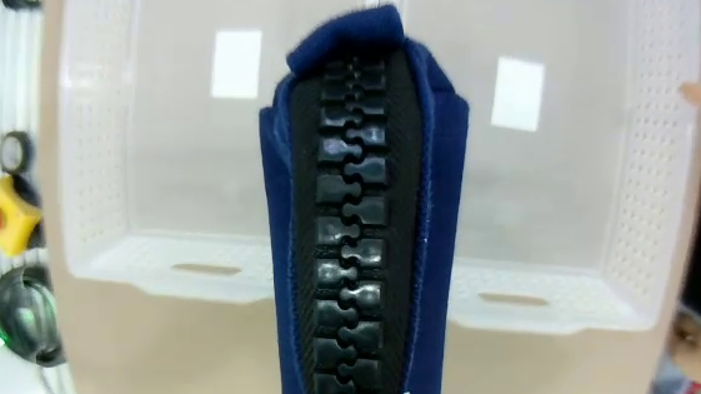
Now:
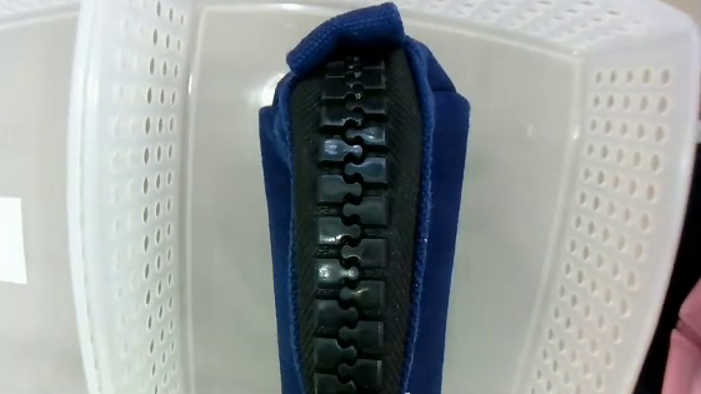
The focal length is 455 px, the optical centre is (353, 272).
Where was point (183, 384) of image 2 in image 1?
hidden
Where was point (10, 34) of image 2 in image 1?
out of view
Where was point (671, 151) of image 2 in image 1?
[687, 2]
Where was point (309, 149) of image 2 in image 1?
on the gripper
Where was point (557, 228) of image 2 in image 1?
[632, 67]
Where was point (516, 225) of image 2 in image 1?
[606, 64]
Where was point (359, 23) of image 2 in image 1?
on the gripper
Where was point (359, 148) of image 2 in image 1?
moved
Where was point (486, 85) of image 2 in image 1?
out of view
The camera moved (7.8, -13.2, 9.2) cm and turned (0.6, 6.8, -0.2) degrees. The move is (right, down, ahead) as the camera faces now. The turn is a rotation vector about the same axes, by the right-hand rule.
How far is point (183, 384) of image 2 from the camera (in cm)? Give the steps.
Match in image 1: hidden, so can't triangulate
Estimated depth ≈ 23.0 cm
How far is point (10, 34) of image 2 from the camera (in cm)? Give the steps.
Match in image 1: out of view, so can't triangulate
Estimated depth ≈ 16.9 cm
